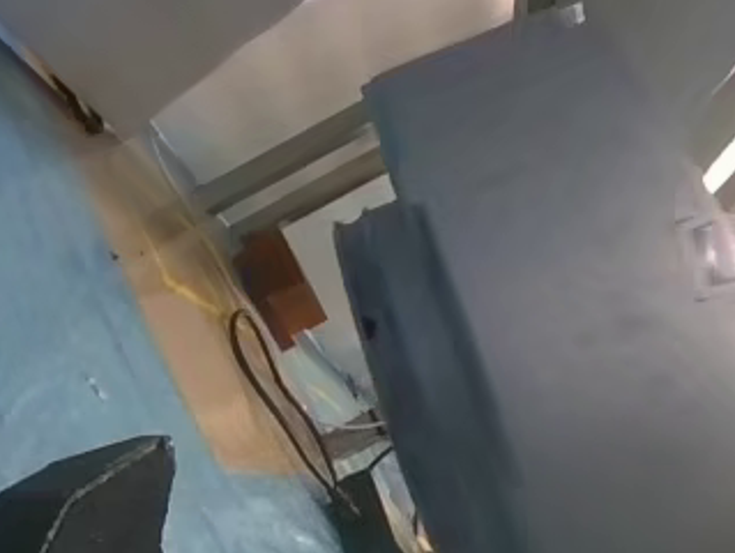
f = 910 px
how far is the spot at (466, 362) from the spot at (10, 464) in real life -> 24.5 cm
Who's closer to the camera, the spot at (335, 457) or the spot at (549, 328)? -> the spot at (549, 328)
From the camera's point of view, is the spot at (10, 464) or the spot at (466, 362) farther away? -> the spot at (10, 464)
